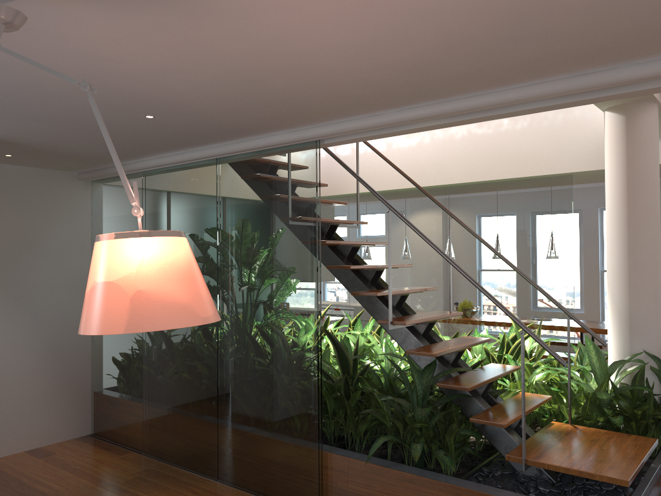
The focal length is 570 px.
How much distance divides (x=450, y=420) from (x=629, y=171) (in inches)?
79.0

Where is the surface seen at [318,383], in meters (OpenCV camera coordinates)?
(-0.07, 0.82, 3.47)

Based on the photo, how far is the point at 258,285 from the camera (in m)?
3.79

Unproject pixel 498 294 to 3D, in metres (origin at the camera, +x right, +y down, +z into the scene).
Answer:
(1.56, 0.44, 5.33)

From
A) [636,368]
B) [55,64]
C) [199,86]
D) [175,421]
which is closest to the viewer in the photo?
[55,64]

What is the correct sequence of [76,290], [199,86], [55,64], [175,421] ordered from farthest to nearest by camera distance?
1. [76,290]
2. [175,421]
3. [199,86]
4. [55,64]

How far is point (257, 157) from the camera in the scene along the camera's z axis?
3.80 m

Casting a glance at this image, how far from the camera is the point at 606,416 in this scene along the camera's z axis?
355 centimetres

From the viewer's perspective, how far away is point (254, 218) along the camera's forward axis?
3.82 meters

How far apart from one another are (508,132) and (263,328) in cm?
291

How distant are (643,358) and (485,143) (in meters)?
2.36

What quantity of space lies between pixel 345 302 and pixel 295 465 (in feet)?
9.80

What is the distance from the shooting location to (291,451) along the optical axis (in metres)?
3.59

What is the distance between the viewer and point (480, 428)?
3341mm

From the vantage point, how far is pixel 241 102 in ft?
9.39

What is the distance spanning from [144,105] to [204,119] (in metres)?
0.38

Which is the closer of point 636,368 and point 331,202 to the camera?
point 636,368

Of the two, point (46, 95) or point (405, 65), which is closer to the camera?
point (405, 65)

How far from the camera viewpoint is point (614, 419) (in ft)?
11.2

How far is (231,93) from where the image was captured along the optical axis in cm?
272

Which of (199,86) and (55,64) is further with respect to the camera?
(199,86)

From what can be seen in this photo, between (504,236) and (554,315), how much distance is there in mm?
833

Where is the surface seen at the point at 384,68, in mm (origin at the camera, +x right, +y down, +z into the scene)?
(223, -742, 2373)
